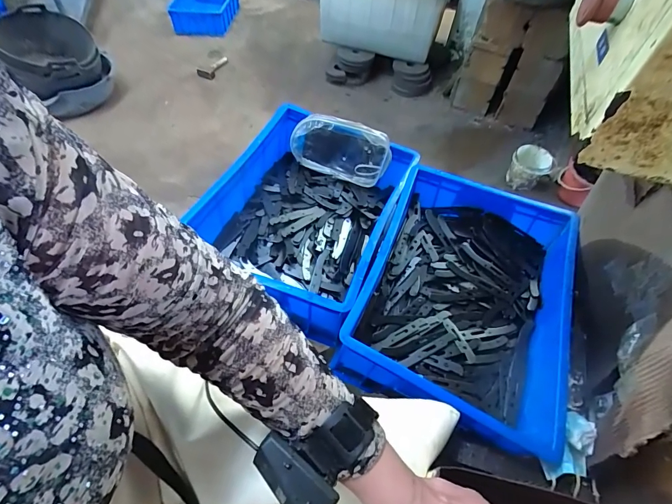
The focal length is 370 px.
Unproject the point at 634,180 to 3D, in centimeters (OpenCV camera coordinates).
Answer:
(38.3, -9.1, 47.8)

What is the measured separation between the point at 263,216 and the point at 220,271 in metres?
0.42

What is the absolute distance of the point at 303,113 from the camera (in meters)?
0.75

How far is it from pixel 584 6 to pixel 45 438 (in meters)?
0.49

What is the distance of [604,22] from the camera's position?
0.33m

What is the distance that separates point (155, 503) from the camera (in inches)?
13.07

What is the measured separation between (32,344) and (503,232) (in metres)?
0.70

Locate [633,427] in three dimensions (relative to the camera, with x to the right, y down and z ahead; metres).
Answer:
(0.285, 0.168, 0.357)

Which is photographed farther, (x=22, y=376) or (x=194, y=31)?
(x=194, y=31)

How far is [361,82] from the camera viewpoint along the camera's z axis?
2.13 metres

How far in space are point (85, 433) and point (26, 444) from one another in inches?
1.09

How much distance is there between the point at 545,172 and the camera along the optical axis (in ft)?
5.58

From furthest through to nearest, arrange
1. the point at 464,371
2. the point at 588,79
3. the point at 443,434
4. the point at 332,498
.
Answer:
the point at 464,371 > the point at 443,434 > the point at 588,79 > the point at 332,498

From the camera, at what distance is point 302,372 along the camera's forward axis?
293 mm

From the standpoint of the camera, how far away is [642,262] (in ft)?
1.49

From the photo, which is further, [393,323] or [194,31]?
[194,31]

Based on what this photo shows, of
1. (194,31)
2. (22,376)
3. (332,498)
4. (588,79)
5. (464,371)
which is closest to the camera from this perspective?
(22,376)

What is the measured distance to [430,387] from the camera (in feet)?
1.50

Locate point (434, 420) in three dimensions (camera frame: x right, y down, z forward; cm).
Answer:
(11.5, 19.8, 43.8)

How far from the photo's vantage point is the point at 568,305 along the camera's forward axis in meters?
0.56

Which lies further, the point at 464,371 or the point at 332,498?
the point at 464,371

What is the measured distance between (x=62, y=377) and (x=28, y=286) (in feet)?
0.17

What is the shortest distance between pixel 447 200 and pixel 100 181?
640mm
